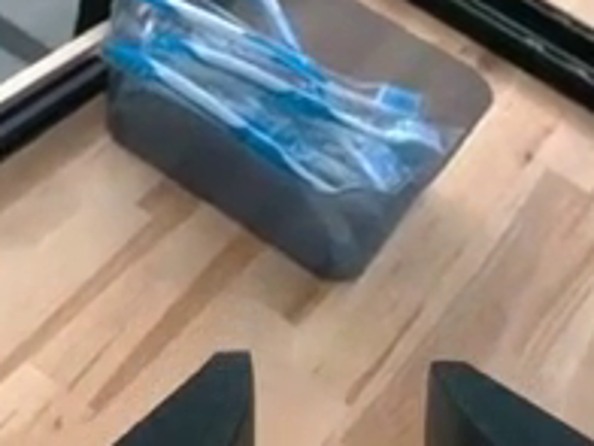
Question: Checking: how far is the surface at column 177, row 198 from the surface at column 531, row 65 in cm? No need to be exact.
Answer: Straight line: 33 centimeters.

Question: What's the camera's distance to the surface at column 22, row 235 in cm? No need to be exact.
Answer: About 51 centimeters from the camera.

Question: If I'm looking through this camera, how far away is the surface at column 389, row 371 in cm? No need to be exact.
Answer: The camera is 52 centimeters from the surface at column 389, row 371.

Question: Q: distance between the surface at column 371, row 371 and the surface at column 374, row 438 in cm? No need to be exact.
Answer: The distance is about 4 centimeters.

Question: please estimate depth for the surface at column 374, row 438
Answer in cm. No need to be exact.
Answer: The camera is 49 centimeters from the surface at column 374, row 438.

